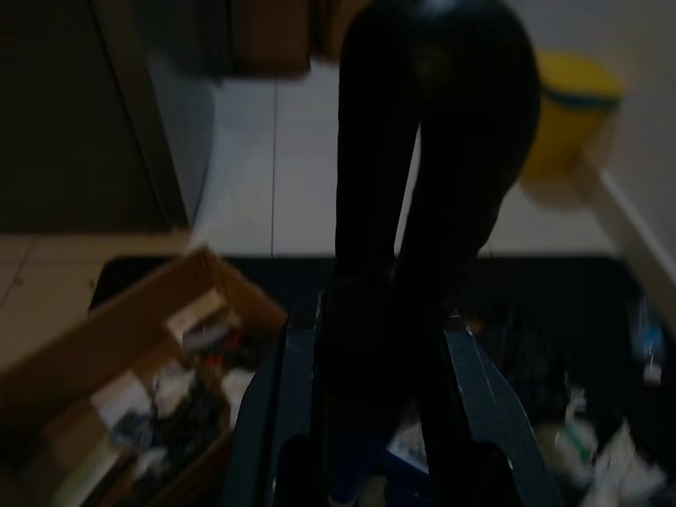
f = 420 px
<question>If you measured straight from pixel (x=199, y=278) to pixel (x=201, y=306) with a ruler, what would you get, in centimetres? Round it.</question>
<answer>The distance is about 7 cm.</answer>
<question>Looking at this photo, what's the depth of pixel (x=177, y=201), in centimetres? Round it.</question>
<answer>I'd say 98 cm.</answer>
<question>Is pixel (x=461, y=59) in front of pixel (x=201, y=306), as seen from the camera?</question>
<answer>Yes</answer>
<question>Which is the more faraway one, pixel (x=207, y=458) or pixel (x=199, y=278)?</question>
<answer>That's pixel (x=199, y=278).</answer>
<question>Straight-line distance, pixel (x=177, y=201) to pixel (x=222, y=280), in centimetres? Round it.</question>
<answer>Straight line: 26 cm.</answer>
<question>Not the pixel distance, the real one: how far is pixel (x=207, y=458) from pixel (x=461, y=59), in centimetres? Round it.</question>
<answer>I'd say 65 cm.</answer>
